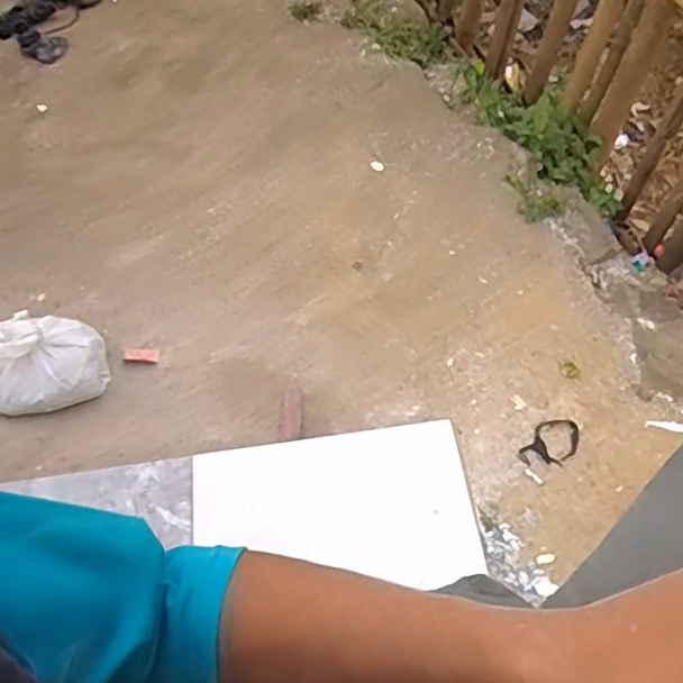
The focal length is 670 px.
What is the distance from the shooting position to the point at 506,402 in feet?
3.633

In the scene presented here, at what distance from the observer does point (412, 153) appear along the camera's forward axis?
56.79 inches

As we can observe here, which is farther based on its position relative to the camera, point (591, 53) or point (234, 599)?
point (591, 53)

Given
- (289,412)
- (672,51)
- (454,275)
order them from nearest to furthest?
(289,412), (454,275), (672,51)

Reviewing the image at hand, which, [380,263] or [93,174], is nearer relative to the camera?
[380,263]

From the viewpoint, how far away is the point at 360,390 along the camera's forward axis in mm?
1135

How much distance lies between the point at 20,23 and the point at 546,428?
192.3cm

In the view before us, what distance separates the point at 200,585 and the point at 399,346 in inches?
33.25

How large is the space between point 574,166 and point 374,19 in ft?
2.182

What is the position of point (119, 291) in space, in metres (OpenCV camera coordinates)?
(-0.445, -0.100, 1.335)

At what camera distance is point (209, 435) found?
1115 millimetres

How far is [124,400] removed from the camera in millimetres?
1176

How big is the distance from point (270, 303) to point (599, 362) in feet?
1.973

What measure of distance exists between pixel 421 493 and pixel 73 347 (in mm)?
672

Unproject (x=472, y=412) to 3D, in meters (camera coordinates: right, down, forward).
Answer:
(0.217, 0.118, 1.101)

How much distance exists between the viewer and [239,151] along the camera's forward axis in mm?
1500

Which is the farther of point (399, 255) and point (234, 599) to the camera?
point (399, 255)

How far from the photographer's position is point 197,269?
1.361 metres

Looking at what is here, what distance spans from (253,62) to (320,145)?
35.6 cm

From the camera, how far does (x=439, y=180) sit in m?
1.403

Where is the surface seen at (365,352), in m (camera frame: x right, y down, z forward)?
(0.043, 0.019, 1.173)

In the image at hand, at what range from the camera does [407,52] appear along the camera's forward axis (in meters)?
1.667

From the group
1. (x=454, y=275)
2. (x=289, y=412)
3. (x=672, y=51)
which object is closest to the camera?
(x=289, y=412)
